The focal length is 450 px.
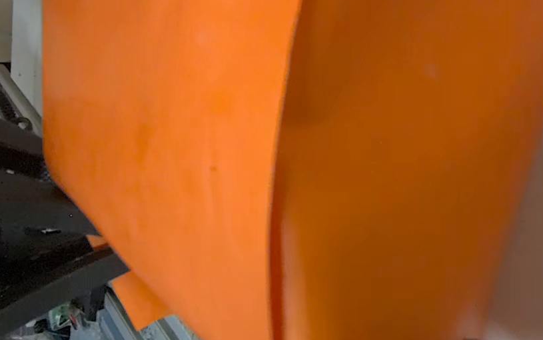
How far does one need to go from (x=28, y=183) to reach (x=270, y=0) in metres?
0.16

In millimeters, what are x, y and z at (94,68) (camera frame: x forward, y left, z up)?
(122, 40, 24)

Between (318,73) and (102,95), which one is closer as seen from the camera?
(318,73)

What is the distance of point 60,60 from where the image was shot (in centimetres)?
14.6

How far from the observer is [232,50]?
68 mm

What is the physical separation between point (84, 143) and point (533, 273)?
12.2 cm

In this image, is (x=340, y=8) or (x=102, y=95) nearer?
(x=340, y=8)

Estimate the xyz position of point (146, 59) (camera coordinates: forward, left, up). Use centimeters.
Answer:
(9.5, 2.2, 2.0)

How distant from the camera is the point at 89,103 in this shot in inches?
5.05

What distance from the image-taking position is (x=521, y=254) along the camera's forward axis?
111 mm

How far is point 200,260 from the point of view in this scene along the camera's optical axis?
0.294ft

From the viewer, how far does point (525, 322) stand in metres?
0.11

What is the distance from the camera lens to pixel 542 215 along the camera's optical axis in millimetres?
105

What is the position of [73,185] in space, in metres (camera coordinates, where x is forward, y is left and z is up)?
(0.147, 0.051, -0.003)

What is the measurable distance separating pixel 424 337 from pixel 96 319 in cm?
34.7

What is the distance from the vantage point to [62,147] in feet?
0.50

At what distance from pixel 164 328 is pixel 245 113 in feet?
0.86

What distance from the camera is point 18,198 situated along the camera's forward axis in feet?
0.61

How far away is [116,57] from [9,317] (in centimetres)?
13.0

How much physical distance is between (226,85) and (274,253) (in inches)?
0.98
